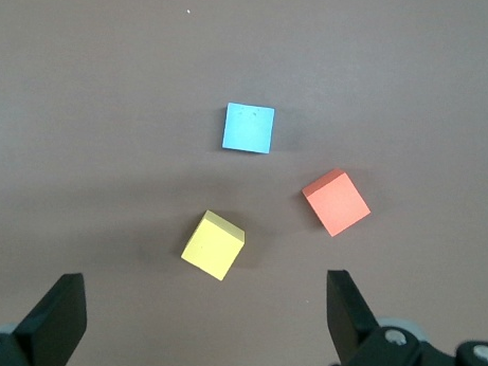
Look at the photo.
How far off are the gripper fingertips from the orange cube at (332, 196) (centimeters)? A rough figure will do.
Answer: About 40 centimeters.
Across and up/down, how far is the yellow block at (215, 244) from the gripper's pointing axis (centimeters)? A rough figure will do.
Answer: 1 centimeter left and 13 centimeters down.
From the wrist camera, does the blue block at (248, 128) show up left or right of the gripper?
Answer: Right.
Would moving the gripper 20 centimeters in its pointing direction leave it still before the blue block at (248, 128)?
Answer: Yes.
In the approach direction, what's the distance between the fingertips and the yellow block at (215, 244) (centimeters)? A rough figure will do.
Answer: About 36 centimeters.
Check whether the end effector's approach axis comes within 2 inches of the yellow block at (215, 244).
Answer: No.
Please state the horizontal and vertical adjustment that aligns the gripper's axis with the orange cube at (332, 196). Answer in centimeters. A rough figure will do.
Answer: The gripper should go 14 centimeters right and 7 centimeters down.
